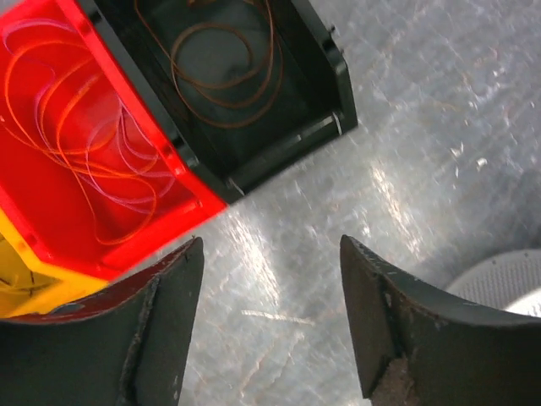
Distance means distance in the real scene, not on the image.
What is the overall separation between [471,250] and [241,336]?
22.9 centimetres

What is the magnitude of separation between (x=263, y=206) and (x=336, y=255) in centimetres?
8.1

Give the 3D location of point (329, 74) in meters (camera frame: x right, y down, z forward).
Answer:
(0.036, -0.086, 0.220)

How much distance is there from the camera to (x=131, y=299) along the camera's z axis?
0.262 ft

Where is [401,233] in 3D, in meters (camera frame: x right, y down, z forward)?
(0.114, 0.027, 0.300)

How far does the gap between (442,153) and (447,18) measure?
11.2 cm

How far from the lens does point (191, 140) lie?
0.23m

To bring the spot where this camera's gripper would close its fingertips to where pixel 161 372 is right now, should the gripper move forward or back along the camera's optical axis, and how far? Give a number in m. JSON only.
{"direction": "back", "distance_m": 0.053}

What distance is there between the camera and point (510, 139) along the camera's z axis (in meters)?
0.29

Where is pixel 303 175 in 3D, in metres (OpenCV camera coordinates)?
(0.025, -0.025, 0.293)

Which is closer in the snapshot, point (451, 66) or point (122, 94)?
point (122, 94)

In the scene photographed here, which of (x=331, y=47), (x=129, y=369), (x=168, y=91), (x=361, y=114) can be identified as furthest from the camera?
(x=361, y=114)

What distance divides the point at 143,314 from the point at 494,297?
0.33 m

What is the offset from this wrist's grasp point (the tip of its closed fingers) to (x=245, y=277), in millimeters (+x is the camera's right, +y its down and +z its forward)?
(-26, 48, 158)

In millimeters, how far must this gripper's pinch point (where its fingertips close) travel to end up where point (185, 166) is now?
100

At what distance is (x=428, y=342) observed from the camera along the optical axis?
0.06 metres

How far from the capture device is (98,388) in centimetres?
6.7

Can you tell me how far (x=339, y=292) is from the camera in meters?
0.31

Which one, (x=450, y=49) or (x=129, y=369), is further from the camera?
(x=450, y=49)

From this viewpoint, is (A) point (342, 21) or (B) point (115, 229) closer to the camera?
(A) point (342, 21)

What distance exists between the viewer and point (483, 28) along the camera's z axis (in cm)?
27.4

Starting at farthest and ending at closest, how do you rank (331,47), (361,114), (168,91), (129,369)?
(361,114)
(168,91)
(331,47)
(129,369)

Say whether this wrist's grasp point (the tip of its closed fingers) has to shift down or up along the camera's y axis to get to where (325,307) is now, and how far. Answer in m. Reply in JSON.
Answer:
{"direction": "down", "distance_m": 0.078}

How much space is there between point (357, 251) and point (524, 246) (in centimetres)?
26.8

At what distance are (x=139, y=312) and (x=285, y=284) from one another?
0.24m

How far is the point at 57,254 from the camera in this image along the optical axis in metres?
0.23

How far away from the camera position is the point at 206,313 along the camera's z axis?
1.026ft
